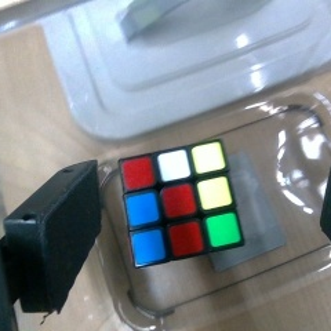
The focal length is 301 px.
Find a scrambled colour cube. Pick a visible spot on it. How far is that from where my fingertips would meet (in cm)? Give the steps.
Where the fingertips would meet: pixel (205, 182), depth ≈ 11.2 cm
Scrambled colour cube: pixel (184, 203), depth ≈ 15.0 cm
Forward = object depth - fingertip depth = 15.0 - 11.2 = 3.8 cm
Right of the fingertips ≈ -0.8 cm
Down from the fingertips ≈ 1.3 cm
Distance = √(forward² + right² + down²) = √(3.8² + (-0.8)² + 1.3²) = 4.1 cm
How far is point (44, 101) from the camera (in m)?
0.226
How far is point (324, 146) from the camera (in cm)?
21.7
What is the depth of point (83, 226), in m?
0.085
